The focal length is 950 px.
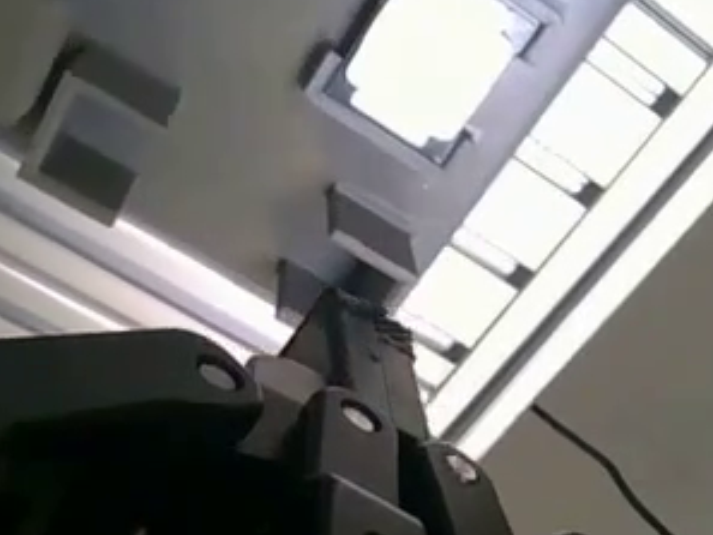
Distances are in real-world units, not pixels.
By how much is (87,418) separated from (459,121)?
24.1cm

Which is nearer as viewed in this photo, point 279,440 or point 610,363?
point 279,440

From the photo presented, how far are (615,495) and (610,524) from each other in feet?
0.195

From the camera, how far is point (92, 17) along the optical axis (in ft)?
1.024

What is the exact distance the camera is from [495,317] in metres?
0.374

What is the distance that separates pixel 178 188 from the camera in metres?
0.337

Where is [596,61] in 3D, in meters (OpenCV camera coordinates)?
(0.080, -0.068, 0.331)

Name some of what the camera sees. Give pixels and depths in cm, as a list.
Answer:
- cpu [430, 56]: 30.7 cm

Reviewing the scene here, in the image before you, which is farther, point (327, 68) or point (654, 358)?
point (654, 358)

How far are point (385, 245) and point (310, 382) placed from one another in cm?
19.1

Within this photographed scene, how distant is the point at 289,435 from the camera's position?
0.115 meters

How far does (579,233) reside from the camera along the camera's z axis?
360 millimetres

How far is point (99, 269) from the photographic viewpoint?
0.356m

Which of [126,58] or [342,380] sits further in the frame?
[126,58]

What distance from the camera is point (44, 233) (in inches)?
13.71

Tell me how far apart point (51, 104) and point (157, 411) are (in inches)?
8.16

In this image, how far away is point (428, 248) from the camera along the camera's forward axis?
13.80 inches

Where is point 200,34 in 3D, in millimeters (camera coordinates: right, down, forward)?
(-51, -74, 316)
